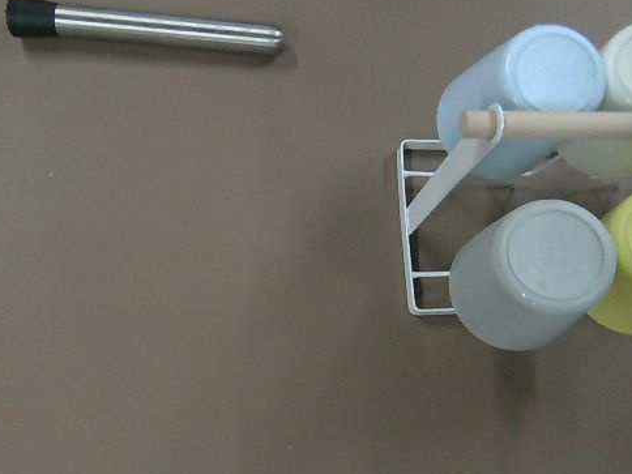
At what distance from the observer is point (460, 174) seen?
324 mm

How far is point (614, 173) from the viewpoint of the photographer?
36.4cm

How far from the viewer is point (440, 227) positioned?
45.0cm

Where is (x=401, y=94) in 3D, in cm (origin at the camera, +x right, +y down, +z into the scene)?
(6.6, -11.0, 47.8)

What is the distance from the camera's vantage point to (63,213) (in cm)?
42.6

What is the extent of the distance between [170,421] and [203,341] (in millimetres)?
56

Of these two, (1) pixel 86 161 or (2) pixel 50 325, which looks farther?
(1) pixel 86 161

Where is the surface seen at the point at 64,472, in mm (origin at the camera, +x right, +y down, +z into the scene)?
(-161, 151, 380)

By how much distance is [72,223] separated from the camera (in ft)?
1.392

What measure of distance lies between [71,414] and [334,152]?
0.854ft

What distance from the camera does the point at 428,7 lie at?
0.503 m

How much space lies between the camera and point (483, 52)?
0.496 metres

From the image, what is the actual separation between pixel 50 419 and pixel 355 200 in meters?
0.258

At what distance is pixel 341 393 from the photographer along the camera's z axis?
41.1 cm

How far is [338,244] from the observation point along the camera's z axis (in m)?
0.440

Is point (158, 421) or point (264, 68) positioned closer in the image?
point (158, 421)

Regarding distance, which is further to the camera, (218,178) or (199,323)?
(218,178)

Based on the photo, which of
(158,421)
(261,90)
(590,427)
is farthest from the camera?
(261,90)

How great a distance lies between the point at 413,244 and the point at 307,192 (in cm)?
8.6

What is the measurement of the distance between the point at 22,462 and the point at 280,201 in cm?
24.4

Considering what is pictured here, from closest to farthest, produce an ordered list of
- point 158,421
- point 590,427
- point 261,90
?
point 158,421
point 590,427
point 261,90

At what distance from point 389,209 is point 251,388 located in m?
0.163

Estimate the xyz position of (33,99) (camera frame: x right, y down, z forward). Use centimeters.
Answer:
(-20.9, -10.2, 44.6)
